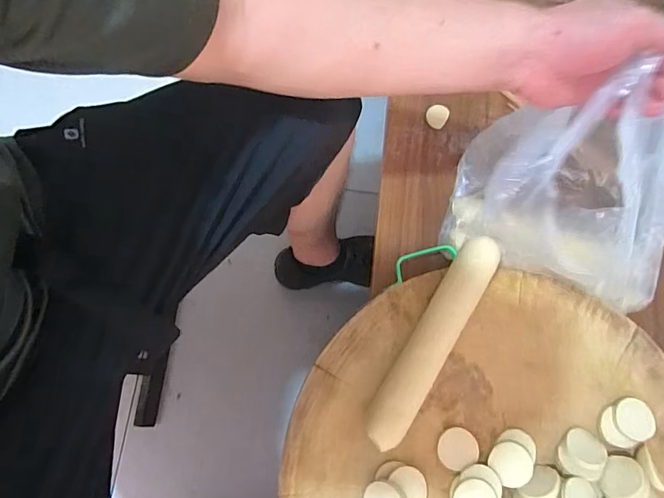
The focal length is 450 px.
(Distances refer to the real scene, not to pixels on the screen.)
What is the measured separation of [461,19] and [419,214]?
0.319 m

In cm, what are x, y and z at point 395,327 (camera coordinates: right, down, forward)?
(7.0, 8.8, 50.0)

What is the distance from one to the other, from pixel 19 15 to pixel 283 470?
0.429 meters

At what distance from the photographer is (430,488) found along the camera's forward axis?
17.99 inches

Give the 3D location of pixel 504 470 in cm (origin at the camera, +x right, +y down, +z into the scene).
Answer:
(17.2, 22.1, 45.2)

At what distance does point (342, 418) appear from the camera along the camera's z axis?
1.548ft

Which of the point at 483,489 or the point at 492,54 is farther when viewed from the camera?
the point at 483,489

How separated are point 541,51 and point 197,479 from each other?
2.624 feet

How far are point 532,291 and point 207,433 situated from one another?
1.992 ft

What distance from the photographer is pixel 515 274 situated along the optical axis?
0.528 m

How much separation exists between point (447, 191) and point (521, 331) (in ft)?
0.685

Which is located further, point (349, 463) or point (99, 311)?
point (349, 463)

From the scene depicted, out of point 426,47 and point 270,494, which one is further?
point 270,494

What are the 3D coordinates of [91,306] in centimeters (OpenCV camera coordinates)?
(-21.2, 5.0, 38.9)

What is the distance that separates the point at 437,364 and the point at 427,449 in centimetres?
9.3

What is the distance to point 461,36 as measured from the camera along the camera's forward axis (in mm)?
319

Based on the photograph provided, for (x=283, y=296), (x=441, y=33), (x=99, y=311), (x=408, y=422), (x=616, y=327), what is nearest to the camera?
(x=441, y=33)

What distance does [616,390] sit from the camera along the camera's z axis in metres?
0.498

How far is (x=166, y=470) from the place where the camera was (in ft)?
2.518

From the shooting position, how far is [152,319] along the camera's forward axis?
1.321 feet

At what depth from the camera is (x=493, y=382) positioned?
0.496 meters

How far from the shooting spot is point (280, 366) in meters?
0.859

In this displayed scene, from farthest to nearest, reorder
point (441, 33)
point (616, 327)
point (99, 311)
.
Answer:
point (616, 327)
point (99, 311)
point (441, 33)
